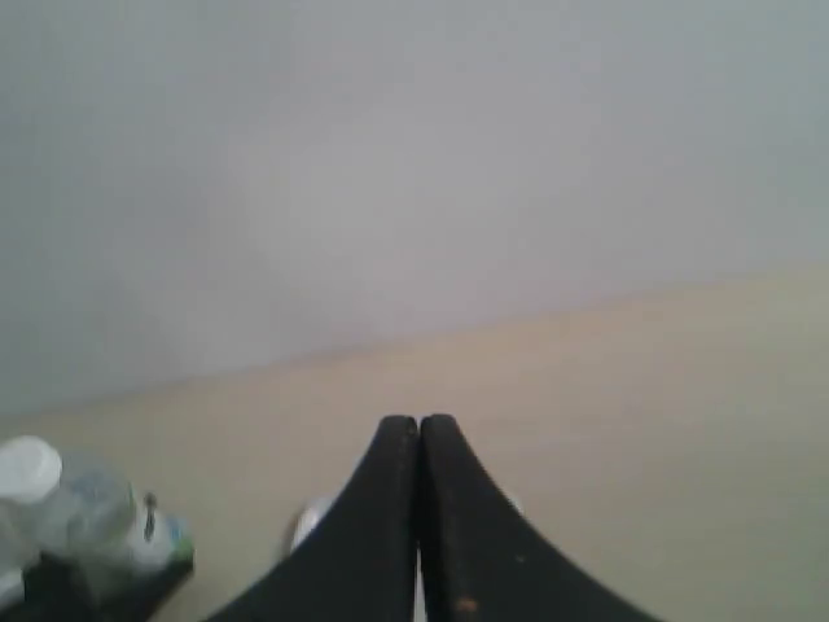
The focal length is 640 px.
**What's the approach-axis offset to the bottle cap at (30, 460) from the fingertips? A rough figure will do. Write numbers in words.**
twenty-three centimetres

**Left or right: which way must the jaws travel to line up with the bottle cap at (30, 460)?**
left

